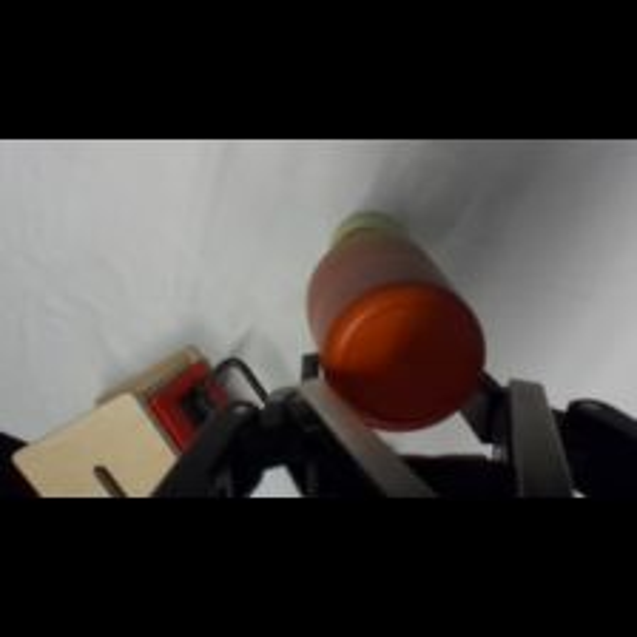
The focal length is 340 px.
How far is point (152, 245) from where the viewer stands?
0.355 metres

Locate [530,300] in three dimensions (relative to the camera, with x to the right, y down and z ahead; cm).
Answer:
(19.2, -2.1, 31.3)

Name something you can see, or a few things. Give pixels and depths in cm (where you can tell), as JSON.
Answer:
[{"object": "yellow cup", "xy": [365, 226]}, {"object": "box", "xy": [115, 442], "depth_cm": 28.9}, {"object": "orange cup", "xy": [396, 342], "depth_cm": 11.8}]

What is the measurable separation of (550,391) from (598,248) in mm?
136

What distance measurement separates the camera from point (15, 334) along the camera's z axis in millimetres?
412

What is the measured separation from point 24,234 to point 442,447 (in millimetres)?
508

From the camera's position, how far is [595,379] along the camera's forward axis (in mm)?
324

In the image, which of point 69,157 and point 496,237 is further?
point 69,157

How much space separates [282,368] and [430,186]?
0.749 ft

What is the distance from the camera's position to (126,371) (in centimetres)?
40.3

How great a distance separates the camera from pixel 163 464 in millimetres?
292

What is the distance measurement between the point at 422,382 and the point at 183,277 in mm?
305

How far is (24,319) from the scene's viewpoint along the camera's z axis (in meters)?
0.405

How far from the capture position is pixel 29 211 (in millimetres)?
365

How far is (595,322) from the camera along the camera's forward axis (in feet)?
1.017

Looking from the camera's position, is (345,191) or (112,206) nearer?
(345,191)

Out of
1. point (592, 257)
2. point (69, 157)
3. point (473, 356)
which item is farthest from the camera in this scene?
point (69, 157)

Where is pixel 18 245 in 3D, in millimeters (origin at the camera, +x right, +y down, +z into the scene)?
(-332, -85, 379)
